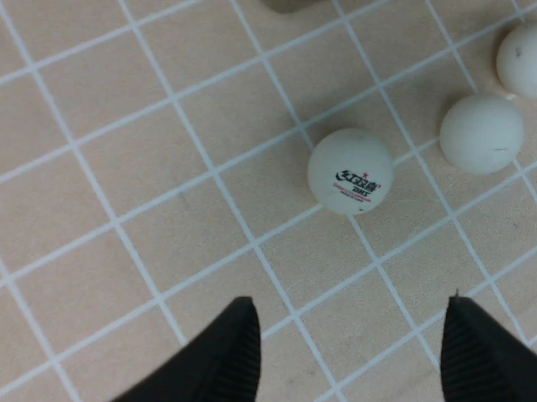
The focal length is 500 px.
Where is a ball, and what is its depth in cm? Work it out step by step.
Pixel: (352, 158)
Endpoints: (307, 171), (392, 171)
Span in the image = 392 - 307 = 85 px
Actual span: about 3.7 cm
Depth = focal length * actual span / span in the image = 500 * 3.7 / 85 = 21.8 cm
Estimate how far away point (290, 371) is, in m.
0.226
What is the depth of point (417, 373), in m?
0.240
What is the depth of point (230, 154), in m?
0.235
